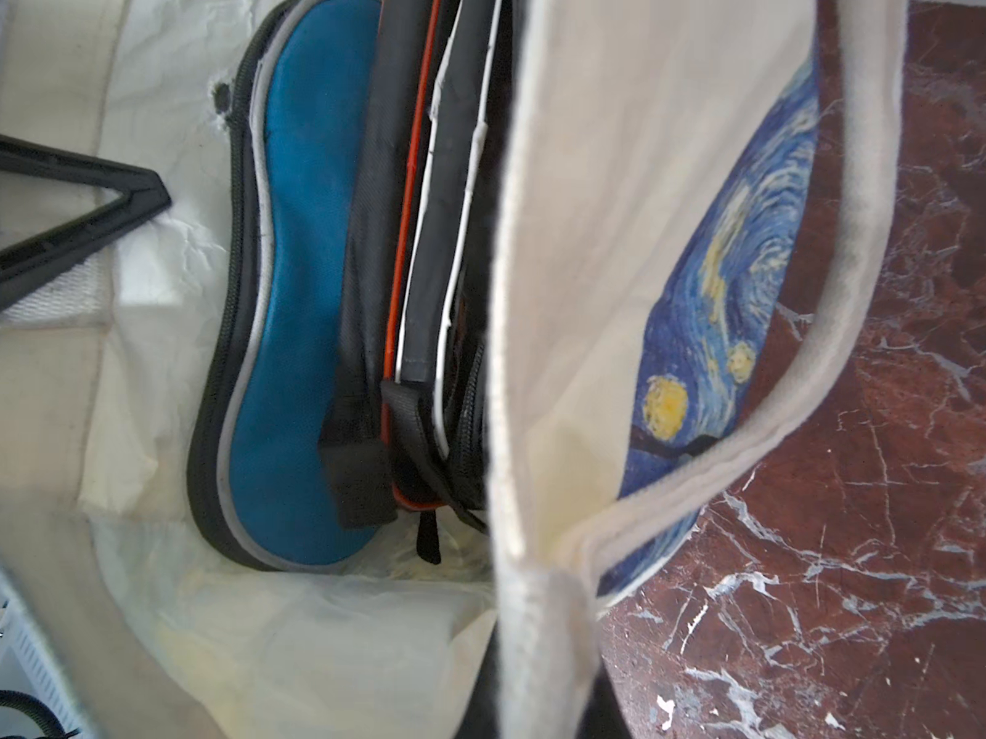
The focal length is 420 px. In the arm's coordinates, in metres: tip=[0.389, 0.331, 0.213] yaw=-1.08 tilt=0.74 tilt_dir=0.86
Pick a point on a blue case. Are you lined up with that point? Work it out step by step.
Blue case: pixel (300, 321)
Where the gripper would land, going straight down: (636, 517)
Gap right in the image ≈ -0.106 m
Gap up in the image ≈ 0.082 m
Image right, in the arm's axes = (cos(yaw), sin(yaw)) = (cos(-1.08), sin(-1.08)) = (0.471, -0.882)
Image up, in the arm's axes = (-sin(yaw), cos(yaw)) = (0.882, 0.471)
Move = gap right × image right + gap up × image up = -0.106 × (0.471, -0.882) + 0.082 × (0.882, 0.471) = (0.022, 0.132) m
New position = tip + move = (0.389, 0.331) + (0.022, 0.132) = (0.411, 0.463) m
Length of the move = √(0.022² + 0.132²) = 0.134 m
Lined up (within 0.02 m)? 0.134 ≥ 0.02, so no
